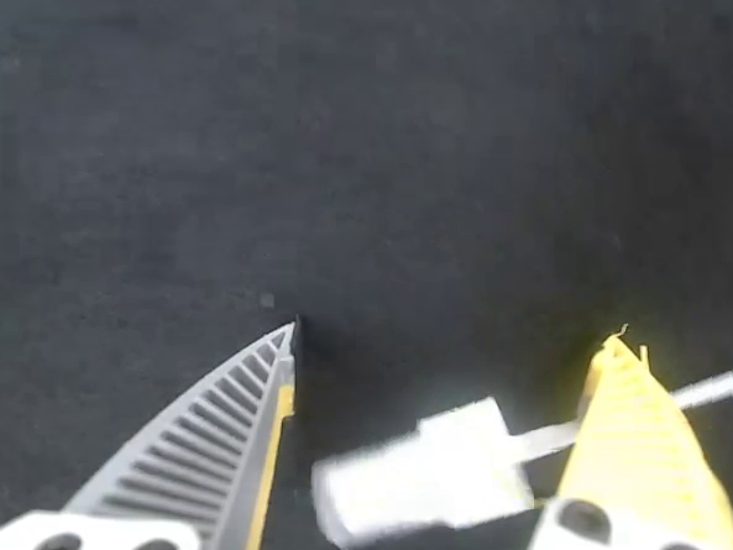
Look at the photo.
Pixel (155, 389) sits 13.4 centimeters from the camera.
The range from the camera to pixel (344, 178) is 12.2 centimeters.
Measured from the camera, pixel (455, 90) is 11.7 centimeters away.
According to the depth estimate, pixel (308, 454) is 13.8 centimeters from the camera.
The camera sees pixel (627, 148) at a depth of 11.9 centimeters.
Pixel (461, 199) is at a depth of 12.3 centimeters.
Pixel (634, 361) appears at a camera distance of 11.6 centimeters.
